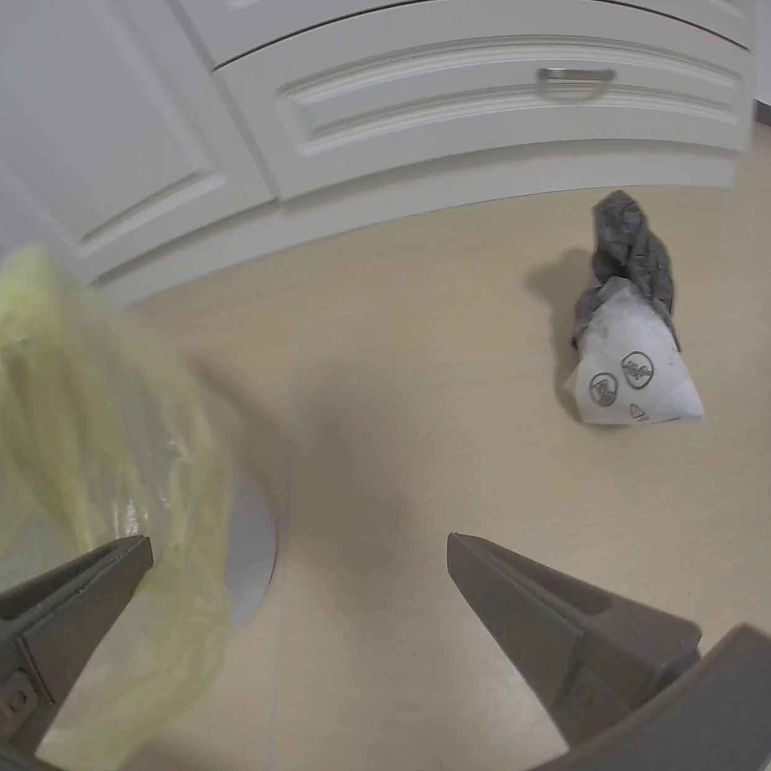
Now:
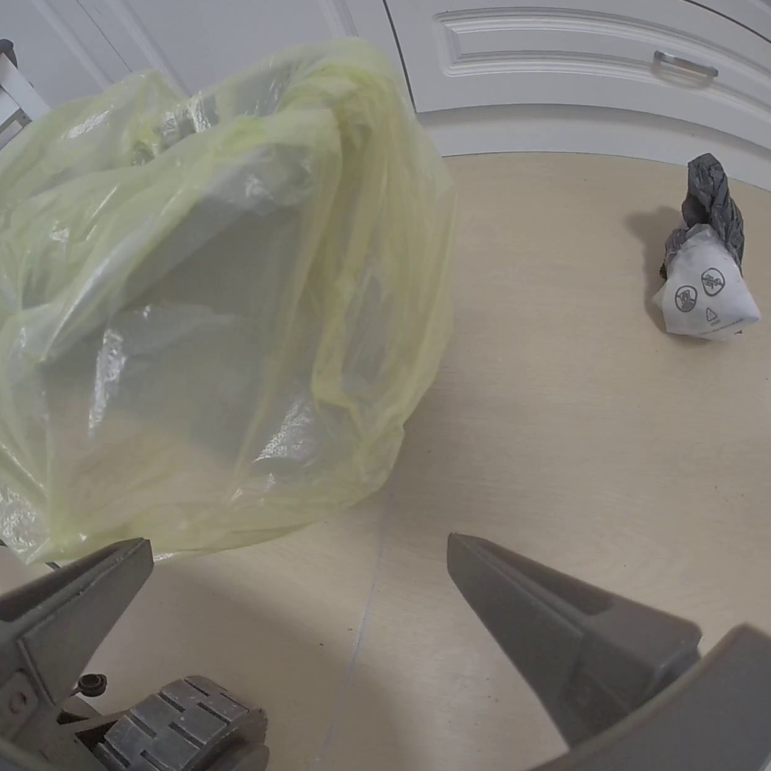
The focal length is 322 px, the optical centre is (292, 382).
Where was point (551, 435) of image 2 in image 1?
[444, 590]
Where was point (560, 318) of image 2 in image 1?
[451, 436]
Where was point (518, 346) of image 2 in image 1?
[402, 483]
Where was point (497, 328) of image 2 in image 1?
[377, 462]
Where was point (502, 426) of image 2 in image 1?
[387, 586]
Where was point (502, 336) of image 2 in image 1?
[383, 472]
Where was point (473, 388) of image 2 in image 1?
[352, 543]
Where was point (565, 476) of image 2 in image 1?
[462, 635]
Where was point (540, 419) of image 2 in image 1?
[430, 573]
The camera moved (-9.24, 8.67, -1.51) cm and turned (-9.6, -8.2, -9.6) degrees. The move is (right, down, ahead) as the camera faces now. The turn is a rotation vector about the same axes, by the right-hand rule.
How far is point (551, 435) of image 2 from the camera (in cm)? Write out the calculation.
Match in image 1: (444, 590)
Lens distortion: too large to triangulate
Depth by eye ≈ 20.6 cm
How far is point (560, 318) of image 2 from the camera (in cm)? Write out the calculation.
Match in image 1: (451, 436)
Lens distortion: too large to triangulate
Depth by eye ≈ 24.2 cm
